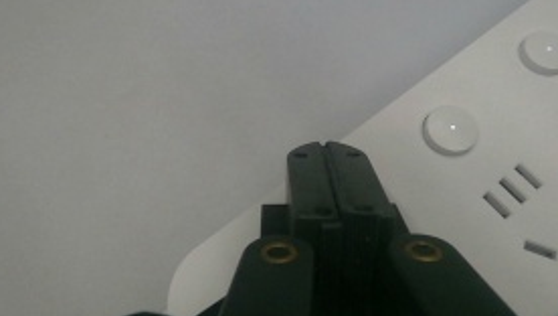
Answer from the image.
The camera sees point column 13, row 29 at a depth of 16.9 centimetres.
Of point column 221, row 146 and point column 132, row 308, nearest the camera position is point column 132, row 308.
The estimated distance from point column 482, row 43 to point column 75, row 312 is 14.5 centimetres.
